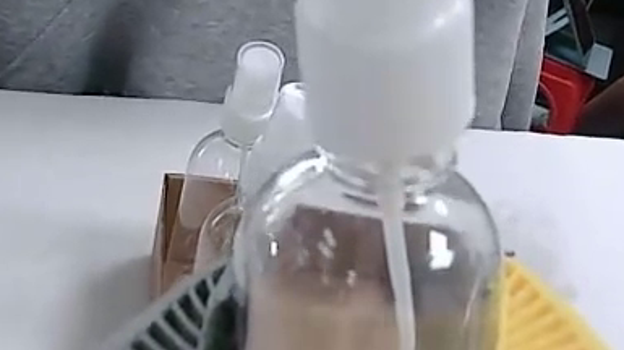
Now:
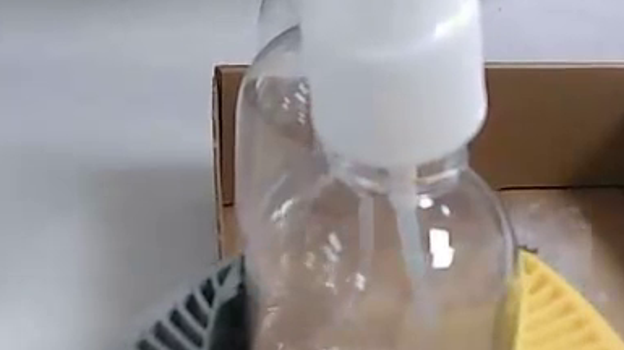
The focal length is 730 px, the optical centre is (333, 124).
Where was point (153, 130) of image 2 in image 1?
[94, 202]
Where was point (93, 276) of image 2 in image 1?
[53, 304]
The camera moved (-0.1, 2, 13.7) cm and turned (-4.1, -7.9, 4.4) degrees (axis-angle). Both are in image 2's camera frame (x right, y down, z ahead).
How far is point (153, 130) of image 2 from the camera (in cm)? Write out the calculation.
Same point in image 1: (94, 202)
Lens distortion: small
Corrected for the turn = (94, 202) rotated by (4.1, 7.9, -4.4) degrees = (207, 161)
Disparity in x = 207 − 153 = 54 px
Pixels from centre = 207 − 333 = -126 px
Depth = (focal length × move right − pixels from centre × move ahead) ÷ disparity = (730 × (-0.1) − (-126) × 13.7) ÷ 54 = (-73 − (-1726.2)) ÷ 54 = 1653.2 ÷ 54 = 30.6 cm
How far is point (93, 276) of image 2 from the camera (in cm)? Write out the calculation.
Same point in image 1: (53, 304)
Lens distortion: small
Corrected for the turn = (53, 304) rotated by (4.1, 7.9, -4.4) degrees = (178, 259)
Disparity in x = 178 − 93 = 85 px
Pixels from centre = 178 − 333 = -155 px
Depth = (focal length × move right − pixels from centre × move ahead) ÷ disparity = (730 × (-0.1) − (-155) × 13.7) ÷ 85 = (-73 − (-2123.5)) ÷ 85 = 2050.5 ÷ 85 = 24.1 cm
